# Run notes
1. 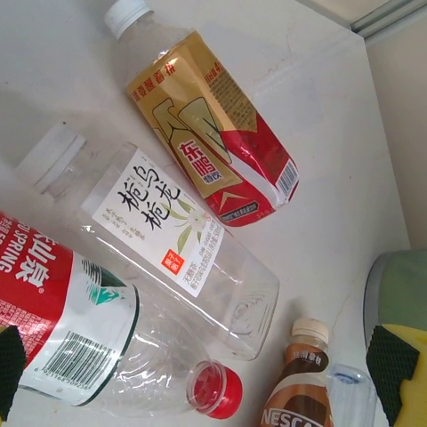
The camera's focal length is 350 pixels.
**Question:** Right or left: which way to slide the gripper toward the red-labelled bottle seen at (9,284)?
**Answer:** left

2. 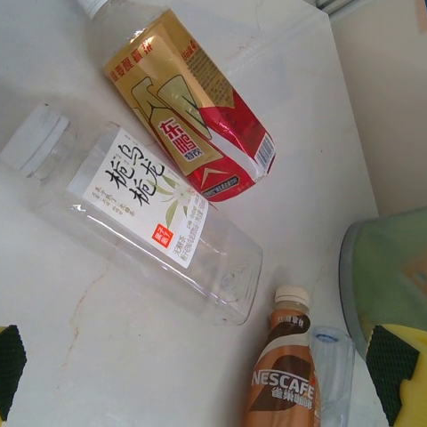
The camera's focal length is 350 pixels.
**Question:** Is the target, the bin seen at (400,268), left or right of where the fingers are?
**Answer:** right

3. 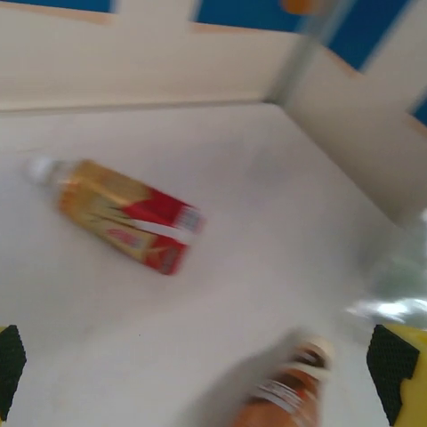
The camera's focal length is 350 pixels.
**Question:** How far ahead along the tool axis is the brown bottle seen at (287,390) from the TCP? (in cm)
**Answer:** 11.6

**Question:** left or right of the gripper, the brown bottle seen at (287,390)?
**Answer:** right

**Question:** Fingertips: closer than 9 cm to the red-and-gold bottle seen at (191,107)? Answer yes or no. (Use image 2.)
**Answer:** no

